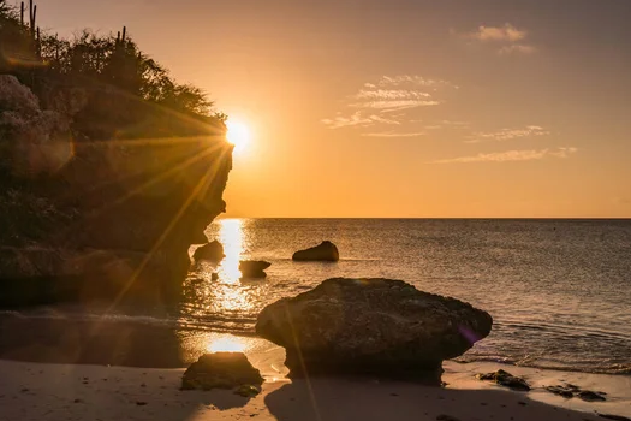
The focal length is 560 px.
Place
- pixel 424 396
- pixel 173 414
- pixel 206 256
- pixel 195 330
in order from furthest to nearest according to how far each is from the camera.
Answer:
pixel 206 256
pixel 195 330
pixel 424 396
pixel 173 414

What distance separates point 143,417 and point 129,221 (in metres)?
18.0

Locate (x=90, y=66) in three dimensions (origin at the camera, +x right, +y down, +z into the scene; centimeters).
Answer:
(-1087, -694, 2746)

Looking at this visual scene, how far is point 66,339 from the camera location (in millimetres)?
15266

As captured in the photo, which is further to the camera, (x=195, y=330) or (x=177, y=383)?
(x=195, y=330)

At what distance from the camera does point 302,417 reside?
925 cm

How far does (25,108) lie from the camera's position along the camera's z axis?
72.6 feet

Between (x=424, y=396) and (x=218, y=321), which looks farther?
(x=218, y=321)

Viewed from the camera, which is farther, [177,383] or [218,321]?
[218,321]

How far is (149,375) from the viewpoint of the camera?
11550mm

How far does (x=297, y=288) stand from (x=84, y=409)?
2552 centimetres

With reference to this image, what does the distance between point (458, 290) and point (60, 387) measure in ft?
87.7

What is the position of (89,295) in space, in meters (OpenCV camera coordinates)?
(-9.23, 3.47, 23.14)

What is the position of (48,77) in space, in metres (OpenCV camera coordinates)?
(-11.39, -5.67, 24.28)

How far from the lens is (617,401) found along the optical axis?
37.3ft

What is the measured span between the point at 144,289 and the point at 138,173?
529cm

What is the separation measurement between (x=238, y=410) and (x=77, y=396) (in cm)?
281

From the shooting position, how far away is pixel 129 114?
26.6 meters

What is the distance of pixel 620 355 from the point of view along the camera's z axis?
16.3 meters

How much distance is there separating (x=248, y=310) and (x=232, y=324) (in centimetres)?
382

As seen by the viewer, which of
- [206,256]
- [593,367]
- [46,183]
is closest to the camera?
[593,367]

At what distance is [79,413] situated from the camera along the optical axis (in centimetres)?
881

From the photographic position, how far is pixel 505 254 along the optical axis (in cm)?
6764
